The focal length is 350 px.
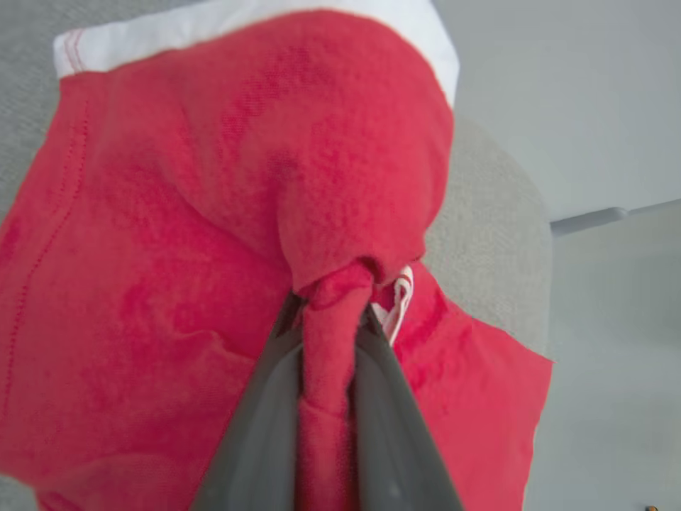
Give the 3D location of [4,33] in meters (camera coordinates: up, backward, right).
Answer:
(0.100, -0.138, -0.150)

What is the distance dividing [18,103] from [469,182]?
321mm

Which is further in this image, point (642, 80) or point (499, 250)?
point (642, 80)

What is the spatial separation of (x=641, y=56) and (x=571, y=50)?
92 mm

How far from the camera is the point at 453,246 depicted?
0.976 ft

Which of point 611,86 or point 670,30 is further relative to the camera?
point 611,86

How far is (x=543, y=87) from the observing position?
21.22 inches

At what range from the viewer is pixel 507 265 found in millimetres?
349

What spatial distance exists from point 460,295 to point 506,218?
0.400ft

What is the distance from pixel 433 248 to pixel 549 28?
42.5 cm

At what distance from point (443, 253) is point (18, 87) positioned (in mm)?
277

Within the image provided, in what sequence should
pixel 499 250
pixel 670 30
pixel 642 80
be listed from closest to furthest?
pixel 499 250 → pixel 670 30 → pixel 642 80

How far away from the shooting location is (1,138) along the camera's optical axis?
0.133 m

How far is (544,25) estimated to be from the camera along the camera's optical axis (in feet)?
1.586

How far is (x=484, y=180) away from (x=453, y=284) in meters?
0.123

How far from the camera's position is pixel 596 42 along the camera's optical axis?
19.38 inches

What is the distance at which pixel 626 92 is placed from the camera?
0.546m

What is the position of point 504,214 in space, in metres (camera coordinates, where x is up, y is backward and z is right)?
(0.041, -0.364, 0.164)

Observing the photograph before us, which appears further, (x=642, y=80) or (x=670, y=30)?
(x=642, y=80)

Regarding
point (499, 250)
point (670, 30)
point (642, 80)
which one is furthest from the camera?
point (642, 80)

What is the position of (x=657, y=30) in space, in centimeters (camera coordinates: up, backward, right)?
(29.0, -46.0, 41.0)

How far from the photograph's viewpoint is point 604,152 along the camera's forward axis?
615 mm

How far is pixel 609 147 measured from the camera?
611 mm
